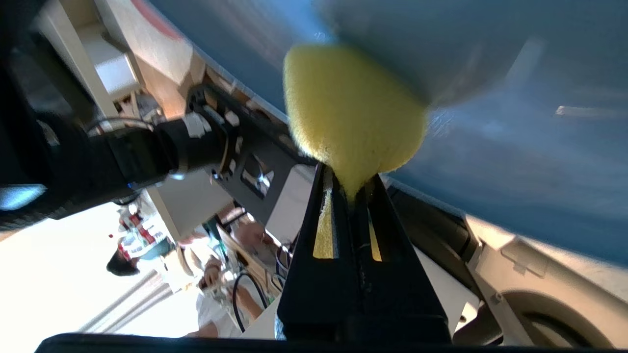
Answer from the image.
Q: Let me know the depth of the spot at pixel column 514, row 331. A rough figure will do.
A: 14 inches.
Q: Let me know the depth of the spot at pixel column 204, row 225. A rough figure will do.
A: 76 inches.
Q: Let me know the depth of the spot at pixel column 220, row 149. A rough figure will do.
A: 18 inches.
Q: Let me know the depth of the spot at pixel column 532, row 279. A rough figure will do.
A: 44 inches.
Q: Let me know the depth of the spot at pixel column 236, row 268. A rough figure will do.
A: 72 inches.
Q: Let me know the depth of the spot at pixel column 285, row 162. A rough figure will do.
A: 17 inches.
